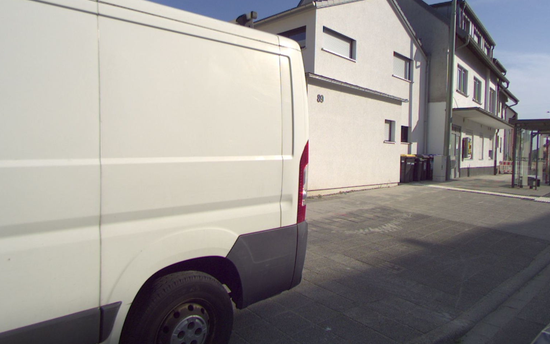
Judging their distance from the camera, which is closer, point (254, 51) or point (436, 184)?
point (254, 51)

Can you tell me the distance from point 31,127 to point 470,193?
470 inches

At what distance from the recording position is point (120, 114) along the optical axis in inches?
70.2

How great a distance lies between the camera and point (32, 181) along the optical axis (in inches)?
59.7

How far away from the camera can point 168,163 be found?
6.33ft

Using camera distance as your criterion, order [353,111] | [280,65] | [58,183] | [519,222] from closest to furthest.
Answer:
[58,183] → [280,65] → [519,222] → [353,111]

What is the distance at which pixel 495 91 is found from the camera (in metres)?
24.7

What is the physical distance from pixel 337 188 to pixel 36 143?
9.62m

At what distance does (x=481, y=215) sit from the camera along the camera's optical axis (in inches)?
325

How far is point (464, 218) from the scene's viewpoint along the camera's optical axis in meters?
7.81

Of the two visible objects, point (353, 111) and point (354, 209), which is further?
point (353, 111)

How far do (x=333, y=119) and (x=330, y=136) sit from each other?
487mm

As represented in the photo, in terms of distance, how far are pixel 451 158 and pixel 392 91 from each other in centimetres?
421

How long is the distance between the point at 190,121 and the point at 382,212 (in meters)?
6.68

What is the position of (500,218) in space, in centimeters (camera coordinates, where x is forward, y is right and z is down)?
(796, 488, 96)

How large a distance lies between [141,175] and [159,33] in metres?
0.75

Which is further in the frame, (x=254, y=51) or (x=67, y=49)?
(x=254, y=51)

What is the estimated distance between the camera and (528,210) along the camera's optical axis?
8.95 meters

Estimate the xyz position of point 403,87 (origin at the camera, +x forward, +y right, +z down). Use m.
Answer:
(14.90, 5.32, -3.37)

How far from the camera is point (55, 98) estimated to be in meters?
1.59

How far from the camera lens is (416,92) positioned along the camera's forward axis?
15860mm

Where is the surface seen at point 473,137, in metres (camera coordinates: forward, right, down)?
(18.70, 10.22, -1.73)

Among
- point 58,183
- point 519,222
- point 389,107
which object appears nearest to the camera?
point 58,183
